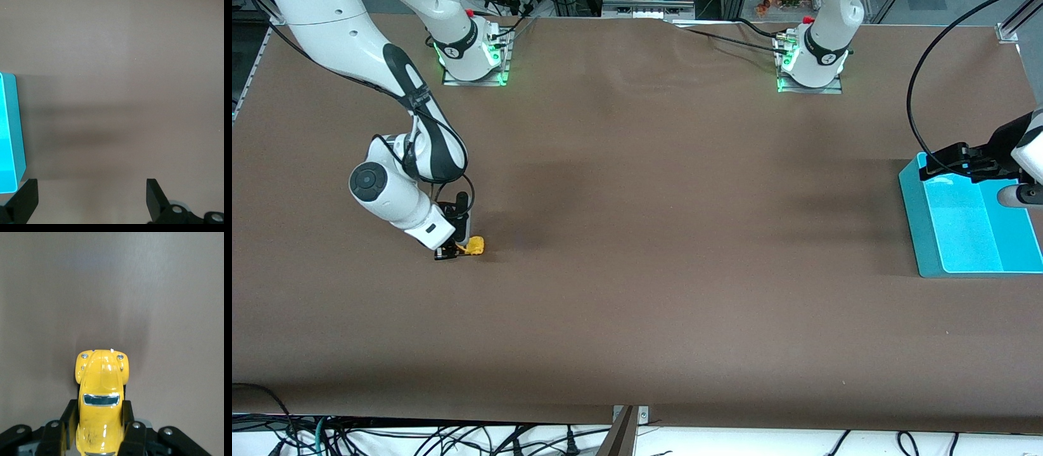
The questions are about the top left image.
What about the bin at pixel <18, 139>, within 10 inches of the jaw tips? no
